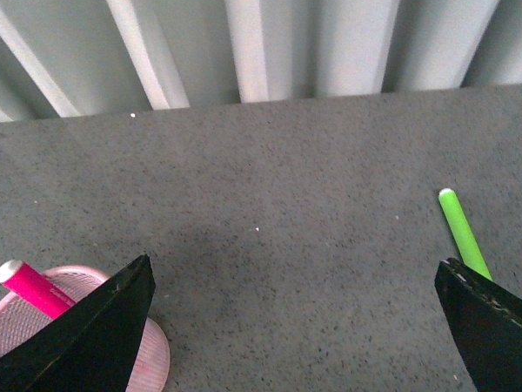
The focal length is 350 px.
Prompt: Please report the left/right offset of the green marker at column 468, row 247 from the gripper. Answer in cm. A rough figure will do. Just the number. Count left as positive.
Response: -17

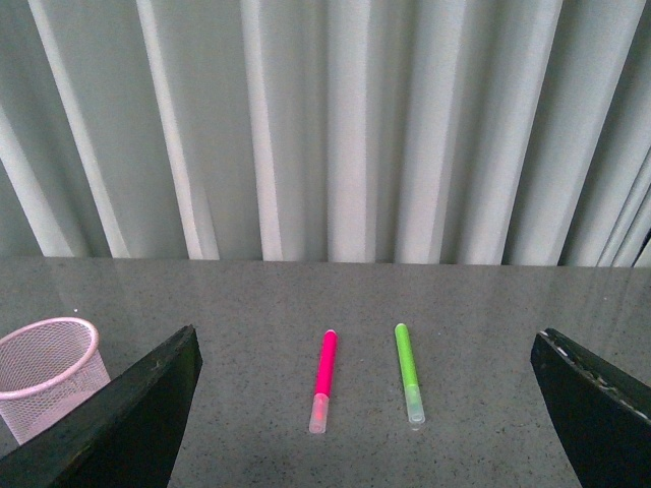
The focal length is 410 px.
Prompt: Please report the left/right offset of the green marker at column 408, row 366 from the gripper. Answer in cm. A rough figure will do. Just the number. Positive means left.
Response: -8

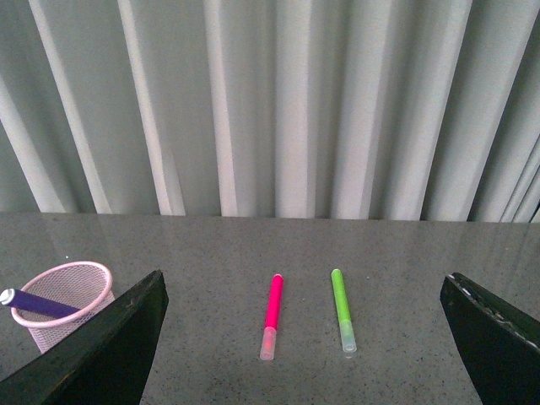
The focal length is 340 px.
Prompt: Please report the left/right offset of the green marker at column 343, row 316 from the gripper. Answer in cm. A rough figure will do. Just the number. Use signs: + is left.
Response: -8

